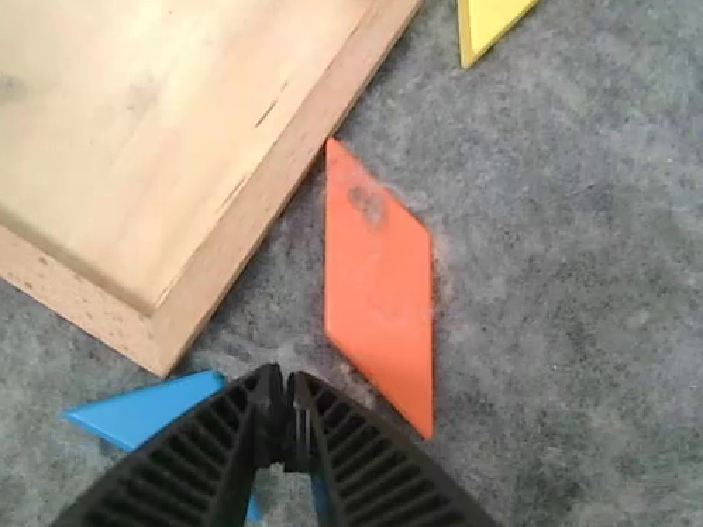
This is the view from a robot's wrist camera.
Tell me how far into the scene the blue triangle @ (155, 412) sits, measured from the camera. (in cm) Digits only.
13.7
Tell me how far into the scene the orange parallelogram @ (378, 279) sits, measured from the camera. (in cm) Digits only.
14.9
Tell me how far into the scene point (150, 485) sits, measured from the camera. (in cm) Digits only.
9.0
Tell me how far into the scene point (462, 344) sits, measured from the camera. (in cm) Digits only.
16.0
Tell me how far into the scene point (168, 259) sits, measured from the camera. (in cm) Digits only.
14.9
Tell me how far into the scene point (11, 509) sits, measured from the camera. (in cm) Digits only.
13.5
